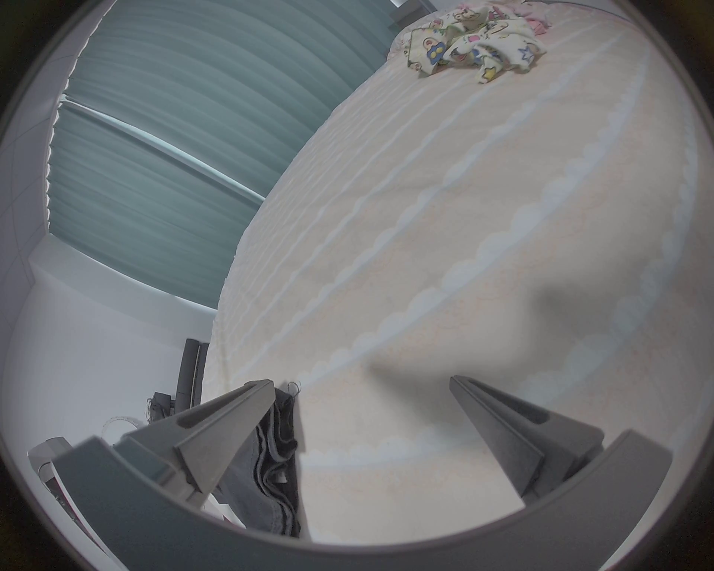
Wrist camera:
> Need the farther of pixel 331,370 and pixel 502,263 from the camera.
pixel 331,370
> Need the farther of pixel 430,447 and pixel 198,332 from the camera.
pixel 198,332
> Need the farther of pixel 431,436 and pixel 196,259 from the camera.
pixel 196,259
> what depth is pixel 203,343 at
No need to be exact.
174 cm
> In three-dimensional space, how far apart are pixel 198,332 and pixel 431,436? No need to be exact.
251 cm
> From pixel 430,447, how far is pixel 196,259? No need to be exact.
224 cm
